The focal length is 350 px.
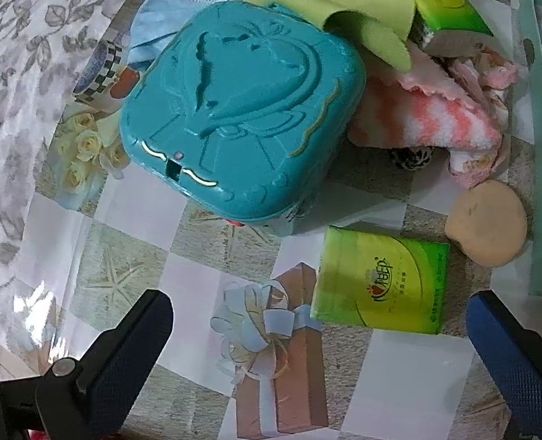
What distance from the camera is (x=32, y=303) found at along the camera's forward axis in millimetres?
277

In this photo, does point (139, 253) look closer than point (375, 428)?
No

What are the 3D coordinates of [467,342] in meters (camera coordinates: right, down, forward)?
(0.136, 0.091, 0.207)

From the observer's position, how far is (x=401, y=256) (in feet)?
0.64

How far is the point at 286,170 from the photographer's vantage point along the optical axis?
153mm

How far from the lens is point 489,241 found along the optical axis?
20.4 centimetres

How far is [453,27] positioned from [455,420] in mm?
275

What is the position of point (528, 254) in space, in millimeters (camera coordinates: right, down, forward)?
(194, 31, 208)

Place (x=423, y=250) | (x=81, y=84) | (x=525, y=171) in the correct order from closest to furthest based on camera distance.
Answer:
(x=423, y=250)
(x=525, y=171)
(x=81, y=84)

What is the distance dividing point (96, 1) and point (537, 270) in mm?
557

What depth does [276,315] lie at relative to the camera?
23.6 cm

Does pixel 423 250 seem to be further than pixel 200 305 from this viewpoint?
No

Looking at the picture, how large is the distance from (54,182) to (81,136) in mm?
53

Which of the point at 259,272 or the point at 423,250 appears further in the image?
the point at 259,272

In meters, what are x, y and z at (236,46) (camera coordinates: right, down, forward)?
(-0.021, -0.092, 0.168)

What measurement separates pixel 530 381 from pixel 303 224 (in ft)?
0.62

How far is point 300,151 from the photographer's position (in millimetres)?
154

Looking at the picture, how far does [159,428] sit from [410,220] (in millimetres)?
258

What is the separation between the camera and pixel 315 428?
214mm

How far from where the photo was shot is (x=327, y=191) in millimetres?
241

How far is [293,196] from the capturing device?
0.514 feet

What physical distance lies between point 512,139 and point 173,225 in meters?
0.28

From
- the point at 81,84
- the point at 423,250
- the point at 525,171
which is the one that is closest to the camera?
the point at 423,250
